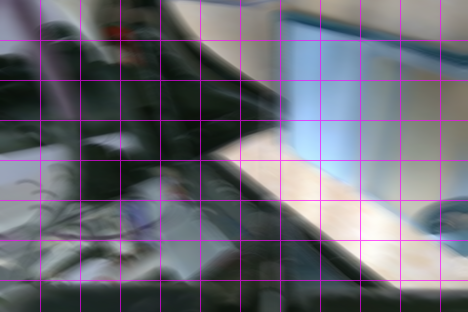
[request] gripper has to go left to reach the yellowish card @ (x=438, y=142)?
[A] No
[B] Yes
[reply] A
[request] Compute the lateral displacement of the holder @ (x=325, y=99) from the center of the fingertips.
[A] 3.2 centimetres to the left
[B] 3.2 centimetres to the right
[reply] B
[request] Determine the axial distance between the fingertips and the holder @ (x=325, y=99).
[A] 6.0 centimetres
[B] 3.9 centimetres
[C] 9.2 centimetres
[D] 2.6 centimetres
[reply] C
